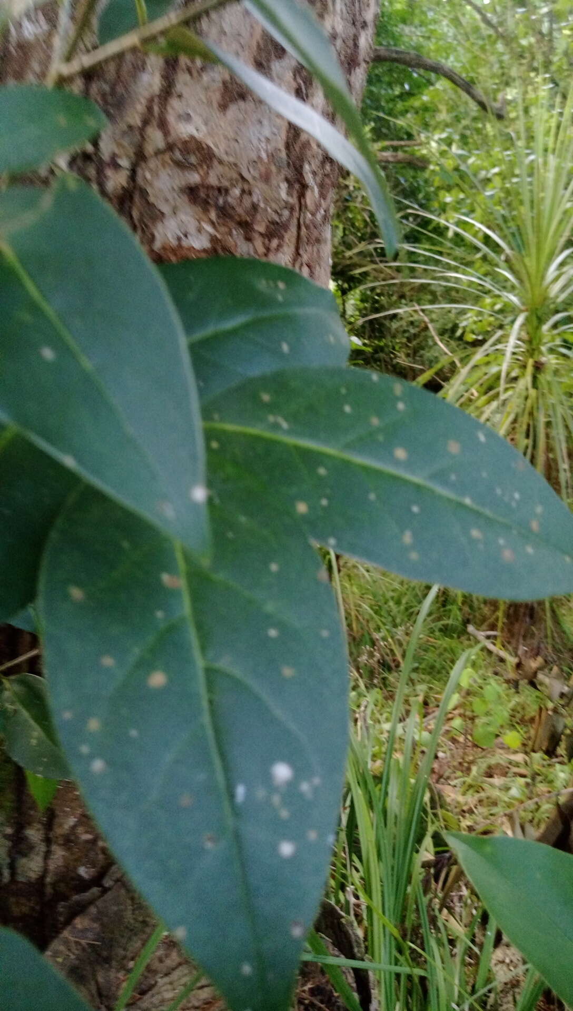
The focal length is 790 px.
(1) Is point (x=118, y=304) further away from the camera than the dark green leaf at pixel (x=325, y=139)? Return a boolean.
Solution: false
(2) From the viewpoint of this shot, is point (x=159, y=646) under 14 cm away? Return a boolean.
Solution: false
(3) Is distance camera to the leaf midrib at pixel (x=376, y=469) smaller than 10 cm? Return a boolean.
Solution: false
